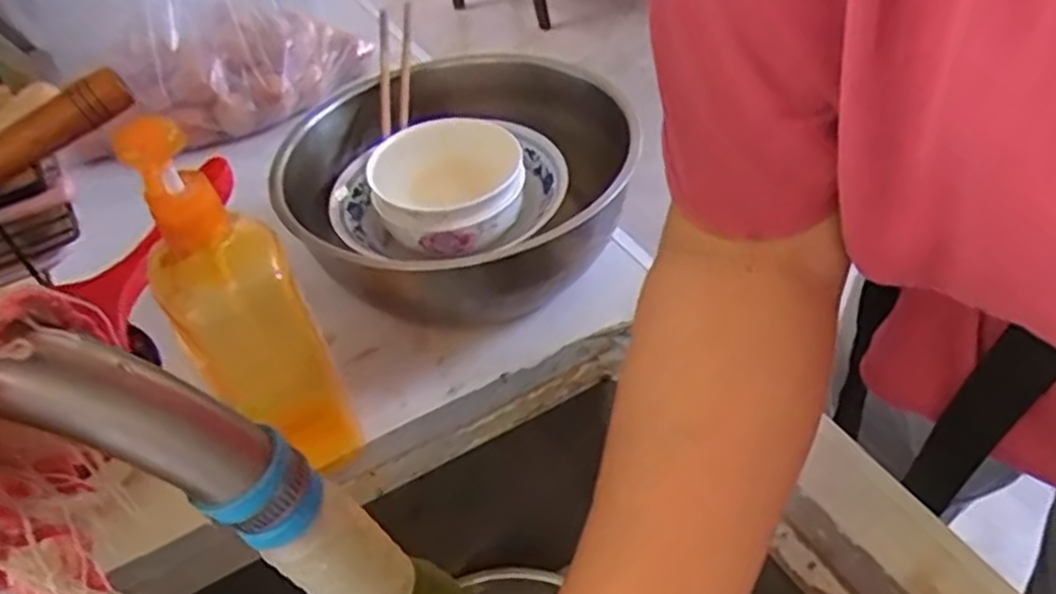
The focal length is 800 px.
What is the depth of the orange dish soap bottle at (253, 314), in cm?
47.1
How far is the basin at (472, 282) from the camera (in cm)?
65.3
